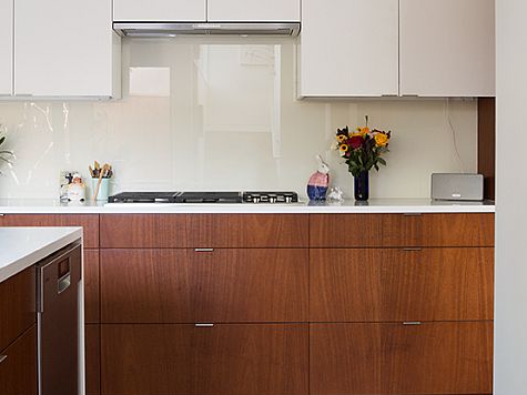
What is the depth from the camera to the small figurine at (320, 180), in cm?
424.6
